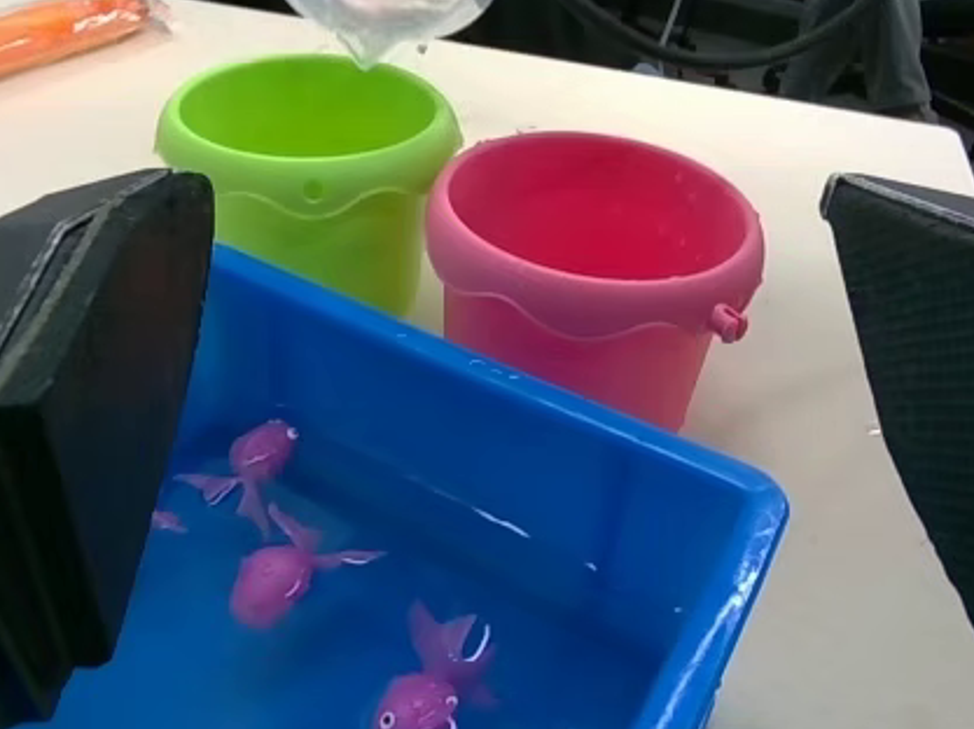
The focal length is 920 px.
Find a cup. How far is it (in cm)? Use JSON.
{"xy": [594, 255], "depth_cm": 35.3}
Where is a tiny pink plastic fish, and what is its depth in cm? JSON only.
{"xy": [272, 582], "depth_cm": 24.8}
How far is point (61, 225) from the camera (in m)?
0.073
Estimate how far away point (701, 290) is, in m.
0.263
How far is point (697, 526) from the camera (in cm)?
21.6
